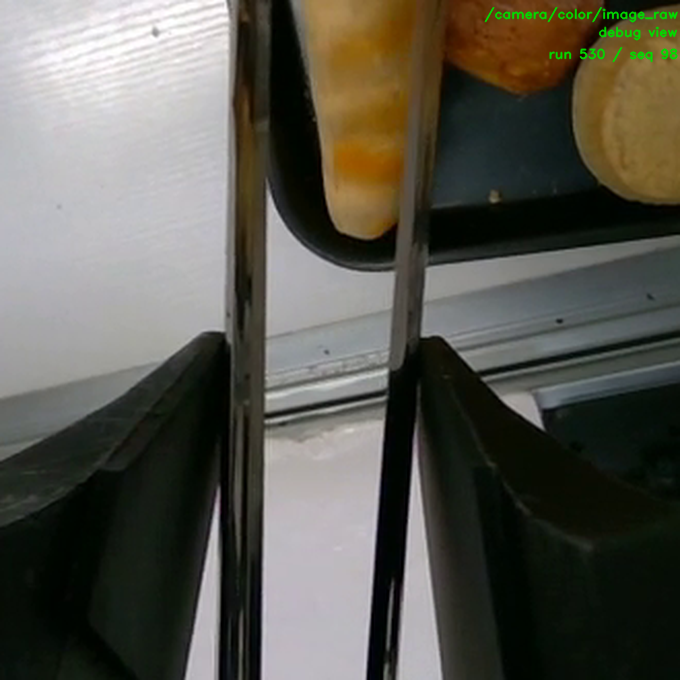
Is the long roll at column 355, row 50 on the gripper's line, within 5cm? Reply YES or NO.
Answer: YES
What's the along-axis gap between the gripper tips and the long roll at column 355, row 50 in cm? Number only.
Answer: 12.0
